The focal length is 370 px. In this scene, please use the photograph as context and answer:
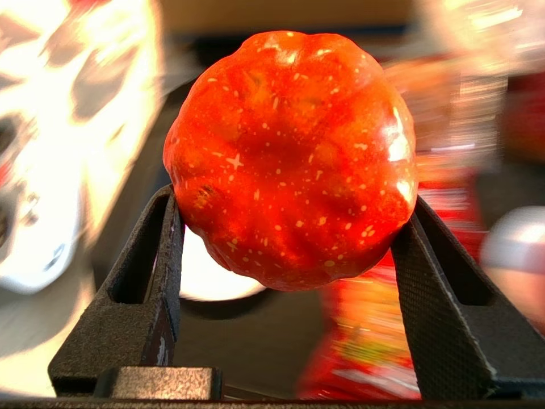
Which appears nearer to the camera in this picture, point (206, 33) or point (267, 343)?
point (267, 343)

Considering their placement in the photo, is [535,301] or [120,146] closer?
[535,301]

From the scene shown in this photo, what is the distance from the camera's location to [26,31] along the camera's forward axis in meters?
0.456

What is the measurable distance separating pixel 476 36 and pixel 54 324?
484 millimetres

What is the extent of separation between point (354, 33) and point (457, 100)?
167mm

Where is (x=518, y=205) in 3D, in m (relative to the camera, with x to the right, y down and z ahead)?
(0.186, 0.001, 0.285)

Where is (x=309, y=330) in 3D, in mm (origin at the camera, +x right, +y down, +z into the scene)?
(24, 84, 245)

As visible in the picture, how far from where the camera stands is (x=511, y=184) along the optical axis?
29.5 centimetres

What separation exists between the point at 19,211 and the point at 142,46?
273mm

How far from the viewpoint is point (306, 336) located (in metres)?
0.244

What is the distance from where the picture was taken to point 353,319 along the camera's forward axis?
0.726 feet

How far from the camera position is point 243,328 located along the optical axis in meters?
0.251

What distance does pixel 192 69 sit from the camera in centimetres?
41.5

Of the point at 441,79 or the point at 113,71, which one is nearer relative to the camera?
the point at 441,79

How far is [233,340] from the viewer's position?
24.8 cm

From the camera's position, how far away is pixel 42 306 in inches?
10.86

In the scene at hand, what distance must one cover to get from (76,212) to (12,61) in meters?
0.284

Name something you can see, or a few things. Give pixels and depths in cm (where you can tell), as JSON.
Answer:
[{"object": "white dish", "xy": [210, 279], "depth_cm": 26.7}, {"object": "small ribbed red-orange fruit", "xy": [289, 153]}]
